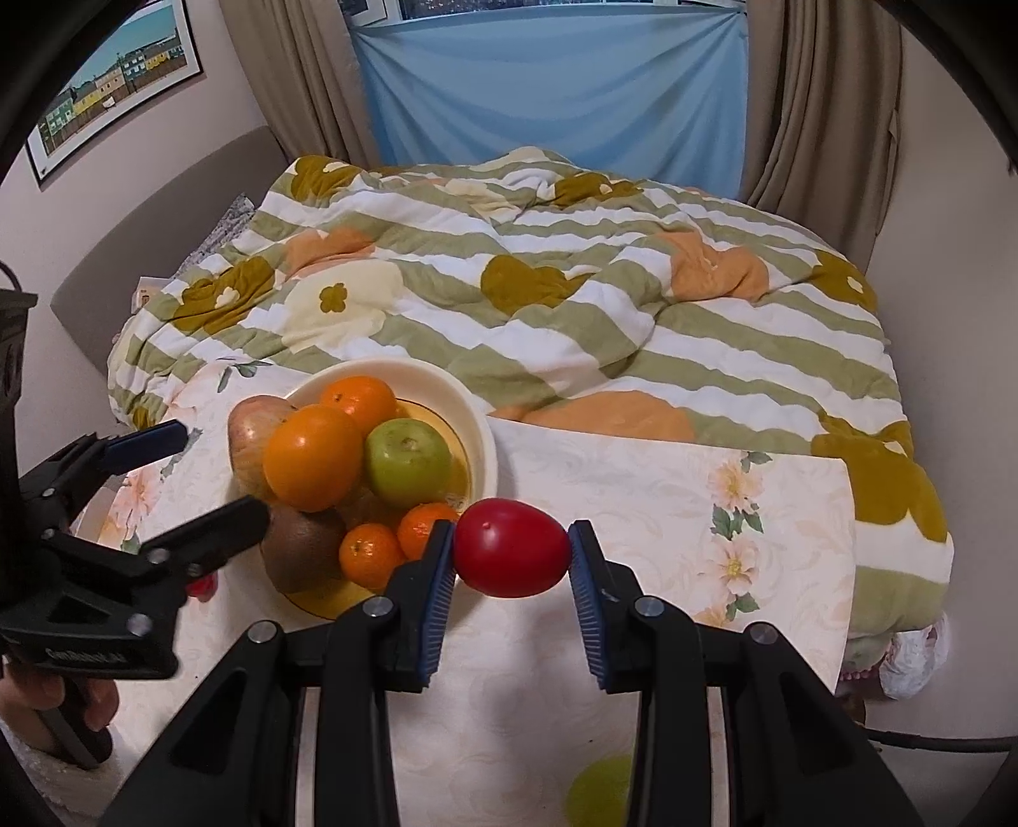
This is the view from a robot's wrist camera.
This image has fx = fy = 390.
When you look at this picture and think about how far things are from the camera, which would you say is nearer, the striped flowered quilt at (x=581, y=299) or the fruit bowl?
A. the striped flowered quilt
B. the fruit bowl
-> B
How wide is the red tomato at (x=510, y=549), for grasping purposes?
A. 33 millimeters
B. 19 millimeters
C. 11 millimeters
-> A
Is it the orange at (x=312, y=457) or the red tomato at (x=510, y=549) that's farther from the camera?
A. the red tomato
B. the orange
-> B
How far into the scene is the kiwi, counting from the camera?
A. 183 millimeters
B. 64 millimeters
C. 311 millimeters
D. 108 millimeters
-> A
